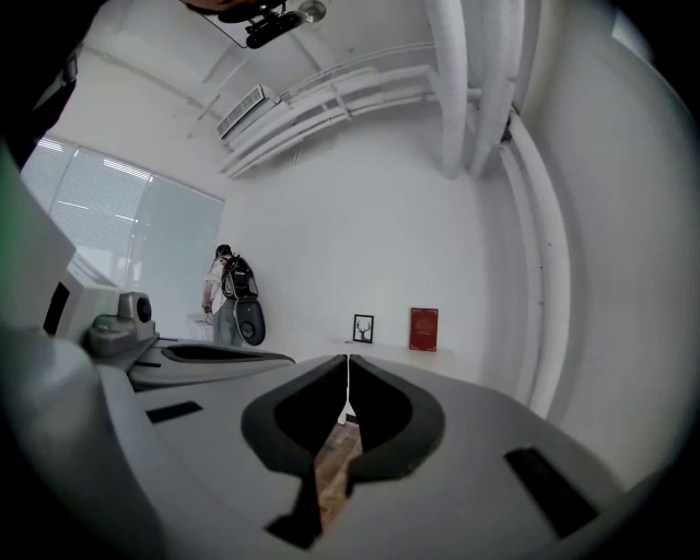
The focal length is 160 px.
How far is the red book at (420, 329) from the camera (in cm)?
97.2
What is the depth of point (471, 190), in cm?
91.9
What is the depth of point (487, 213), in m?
0.869
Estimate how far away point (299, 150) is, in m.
1.767
